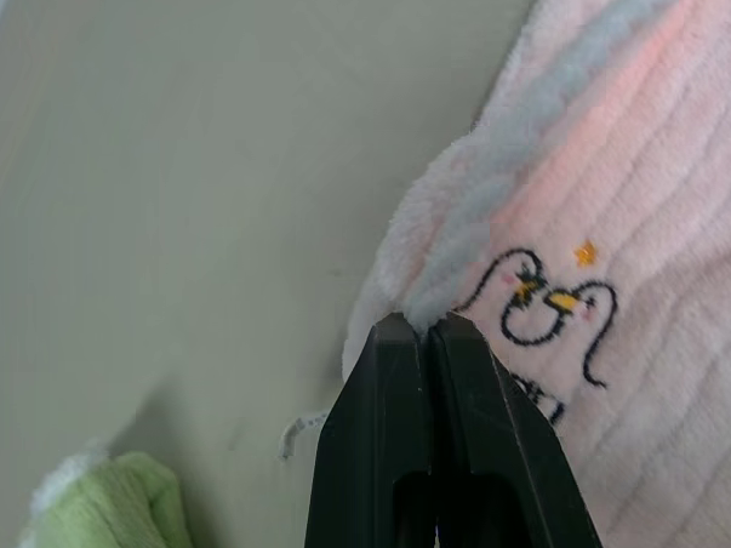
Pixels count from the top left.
- Of the spot at pixel (x=415, y=371) and the spot at pixel (x=173, y=500), which is a longer way from the camera? Tell me briefly.
- Looks like the spot at pixel (x=173, y=500).
- How far is the spot at pixel (x=415, y=371) from the spot at pixel (x=643, y=223)? Tell me briefly.
- Roughly 78 millimeters in a straight line.
- Which would the camera see as farther away: the spot at pixel (x=395, y=381) or the spot at pixel (x=96, y=537)? Tell me briefly.
- The farther one is the spot at pixel (x=96, y=537).
- camera to the spot at pixel (x=639, y=420) distance pls
Tell me briefly.
- It's 105 millimeters away.
- Estimate the camera's range to the spot at pixel (x=643, y=223). Tell me briefly.
- 114 millimeters or so.
- Is the gap between the camera and the spot at pixel (x=672, y=66) smaller than 160 millimeters?
- Yep
- Compute the norm of the vector from the spot at pixel (x=639, y=420) to the spot at pixel (x=173, y=500). Tell me briefly.
- Best guess: 183 millimeters.
